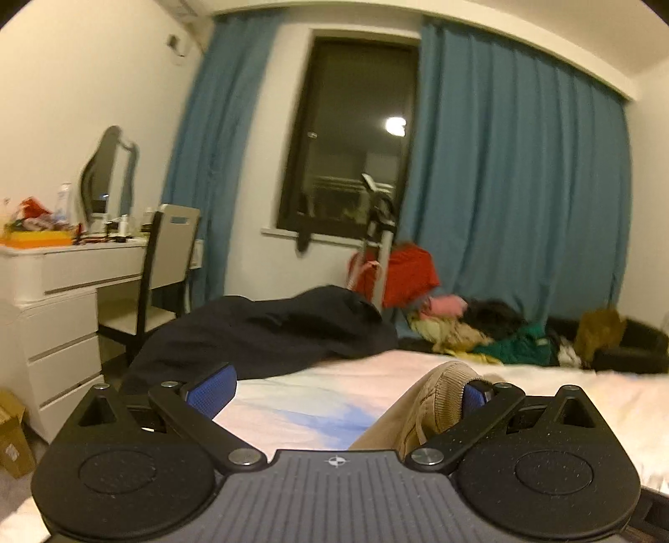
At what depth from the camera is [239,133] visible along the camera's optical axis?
5.293 feet

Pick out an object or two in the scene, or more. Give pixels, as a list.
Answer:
- ribbed cuff (439, 389)

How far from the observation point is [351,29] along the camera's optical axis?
1504mm

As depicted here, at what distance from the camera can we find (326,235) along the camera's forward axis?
5.740ft

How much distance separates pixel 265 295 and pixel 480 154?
58.34 inches

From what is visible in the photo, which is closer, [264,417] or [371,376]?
[264,417]

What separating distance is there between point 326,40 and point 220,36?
2.407ft

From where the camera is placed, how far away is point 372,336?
63.9cm

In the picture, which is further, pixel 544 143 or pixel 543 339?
pixel 544 143

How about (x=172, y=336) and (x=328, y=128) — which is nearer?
(x=172, y=336)

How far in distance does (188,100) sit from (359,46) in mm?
1186

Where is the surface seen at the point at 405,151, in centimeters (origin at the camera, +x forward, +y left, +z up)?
(164.4, -38.9, 79.8)

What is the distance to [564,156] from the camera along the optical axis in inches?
53.72

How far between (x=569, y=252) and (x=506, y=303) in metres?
0.561

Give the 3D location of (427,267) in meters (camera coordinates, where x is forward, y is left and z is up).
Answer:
(1.298, -0.383, 0.098)

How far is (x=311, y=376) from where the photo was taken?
0.517m

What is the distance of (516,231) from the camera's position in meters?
1.506

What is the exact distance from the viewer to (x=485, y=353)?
1213mm
